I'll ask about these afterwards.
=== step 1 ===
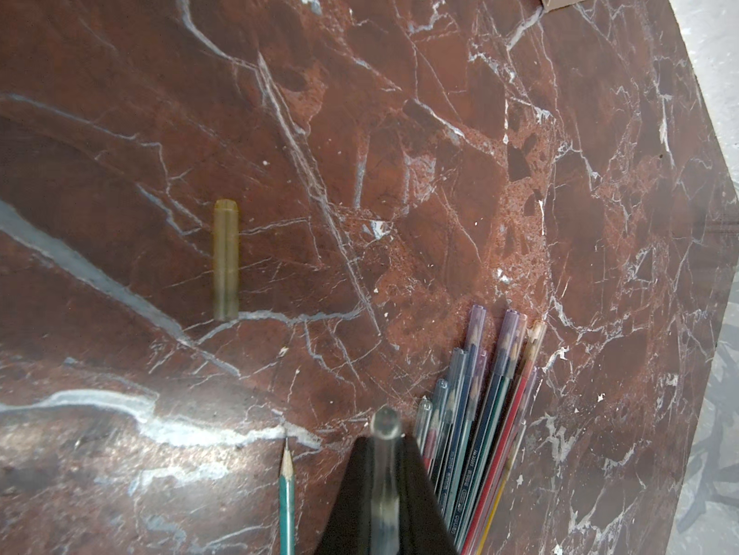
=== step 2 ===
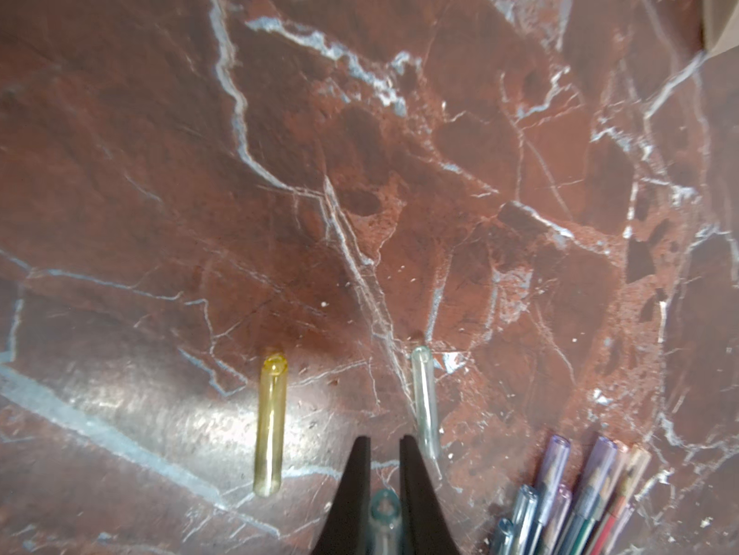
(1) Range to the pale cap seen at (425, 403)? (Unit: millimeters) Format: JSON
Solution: {"answer_mm": 133}
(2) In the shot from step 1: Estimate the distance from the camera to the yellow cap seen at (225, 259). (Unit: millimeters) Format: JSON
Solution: {"answer_mm": 136}
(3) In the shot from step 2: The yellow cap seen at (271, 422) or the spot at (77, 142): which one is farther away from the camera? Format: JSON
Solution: {"answer": "yellow cap seen at (271, 422)"}
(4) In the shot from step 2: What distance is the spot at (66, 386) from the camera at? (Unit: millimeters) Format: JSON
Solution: {"answer_mm": 98}
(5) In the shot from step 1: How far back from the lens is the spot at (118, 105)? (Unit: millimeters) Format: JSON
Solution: {"answer_mm": 117}
